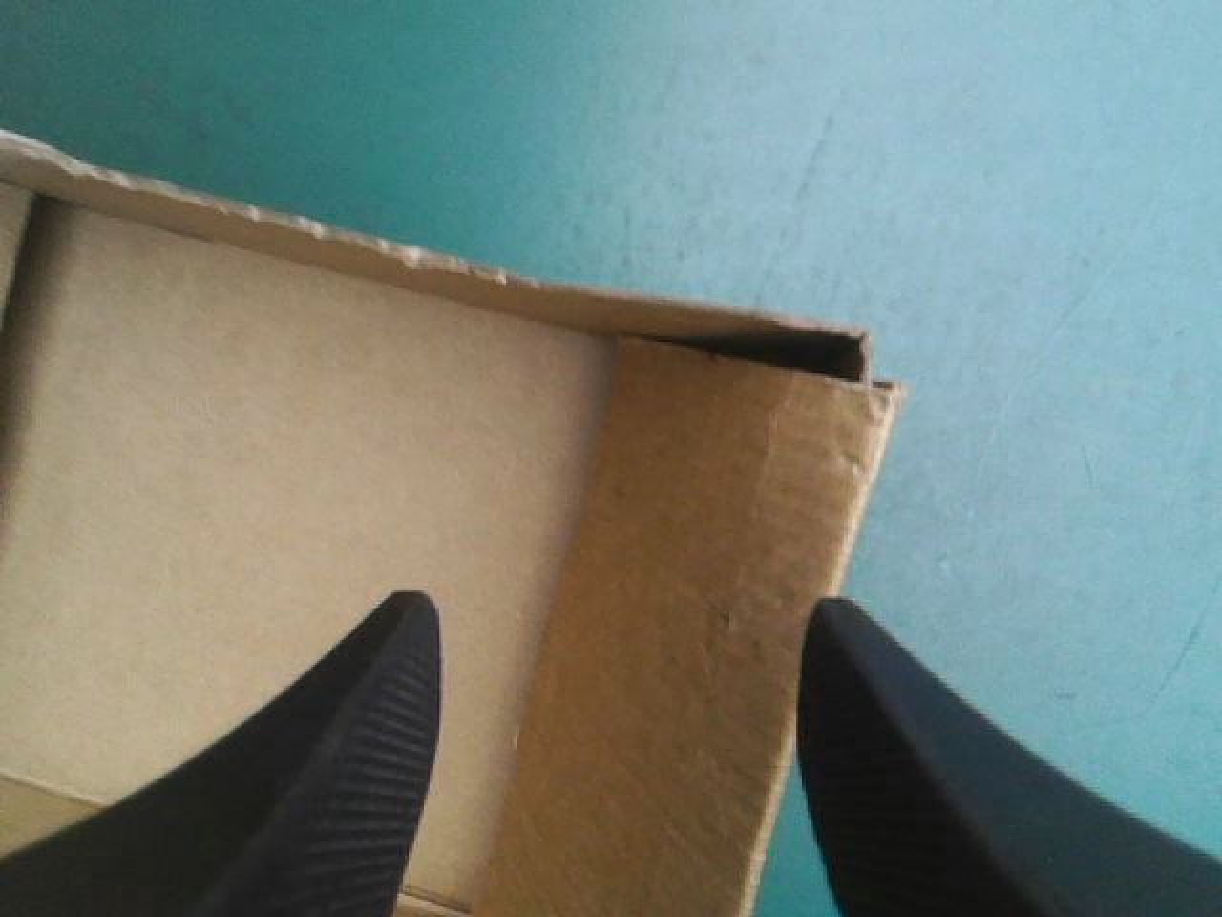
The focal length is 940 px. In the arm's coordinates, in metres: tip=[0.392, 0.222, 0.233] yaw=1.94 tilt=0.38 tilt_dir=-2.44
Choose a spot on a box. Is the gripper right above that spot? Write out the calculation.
Box: at (273, 421)
Where the gripper would land: (677, 527)
Offset right in the image: about -0.115 m
Offset up in the image: about 0.027 m
Image right, in the arm's axes = (cos(yaw), sin(yaw)) = (cos(1.94), sin(1.94)) = (-0.361, 0.933)
Image up, in the arm's axes = (-sin(yaw), cos(yaw)) = (-0.933, -0.361)
Move = offset right * image right + offset up * image up = -0.115 * (-0.361, 0.933) + 0.027 * (-0.933, -0.361) = (0.016, -0.117) m
New position = tip + move = (0.392, 0.222) + (0.016, -0.117) = (0.408, 0.105) m
Distance to move = sqrt(0.016^2 + (-0.117)^2) = 0.118 m
Lined up (within 0.02 m)? 0.118 >= 0.02, so no
